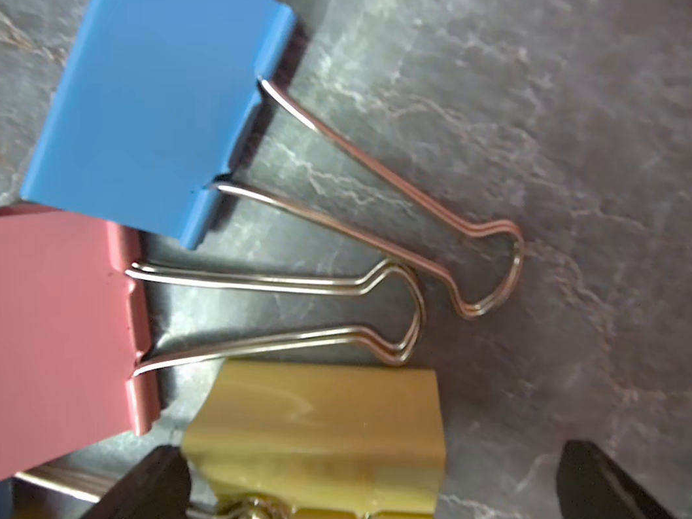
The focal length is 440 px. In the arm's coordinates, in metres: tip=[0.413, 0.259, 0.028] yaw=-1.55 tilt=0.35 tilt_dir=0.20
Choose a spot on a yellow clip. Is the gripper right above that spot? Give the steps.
Yellow clip: at (318, 434)
Spot straight below the gripper: (369, 475)
Error right in the image ≈ -0.010 m
Error up in the image ≈ 0.012 m
Image right, in the arm's axes = (cos(yaw), sin(yaw)) = (cos(-1.55), sin(-1.55)) = (0.021, -1.000)
Image up, in the arm's axes = (-sin(yaw), cos(yaw)) = (1.000, 0.021)
Move = error right · image right + error up · image up = -0.010 · (0.021, -1.000) + 0.012 · (1.000, 0.021) = (0.012, 0.010) m
New position = tip + move = (0.413, 0.259) + (0.012, 0.010) = (0.425, 0.269) m
Distance to move = √(0.012² + 0.010²) = 0.016 m
Lined up (within 0.02 m)? 0.016 < 0.02, so yes
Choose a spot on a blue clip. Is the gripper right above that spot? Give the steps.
Blue clip: at (155, 82)
Spot straight below the gripper: (369, 475)
Error right in the image ≈ -0.041 m
Error up in the image ≈ 0.076 m
Image right, in the arm's axes = (cos(yaw), sin(yaw)) = (cos(-1.55), sin(-1.55)) = (0.021, -1.000)
Image up, in the arm's axes = (-sin(yaw), cos(yaw)) = (1.000, 0.021)
Move = error right · image right + error up · image up = -0.041 · (0.021, -1.000) + 0.076 · (1.000, 0.021) = (0.075, 0.043) m
New position = tip + move = (0.413, 0.259) + (0.075, 0.043) = (0.488, 0.302) m
Distance to move = √(0.075² + 0.043²) = 0.086 m
Lined up (within 0.02 m)? 0.086 ≥ 0.02, so no
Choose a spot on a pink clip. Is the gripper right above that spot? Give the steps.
Pink clip: at (38, 340)
Spot straight below the gripper: (369, 475)
Error right in the image ≈ -0.070 m
Error up in the image ≈ 0.026 m
Image right, in the arm's axes = (cos(yaw), sin(yaw)) = (cos(-1.55), sin(-1.55)) = (0.021, -1.000)
Image up, in the arm's axes = (-sin(yaw), cos(yaw)) = (1.000, 0.021)
Move = error right · image right + error up · image up = -0.070 · (0.021, -1.000) + 0.026 · (1.000, 0.021) = (0.025, 0.071) m
New position = tip + move = (0.413, 0.259) + (0.025, 0.071) = (0.438, 0.330) m
Distance to move = √(0.025² + 0.071²) = 0.075 m
Lined up (within 0.02 m)? 0.075 ≥ 0.02, so no
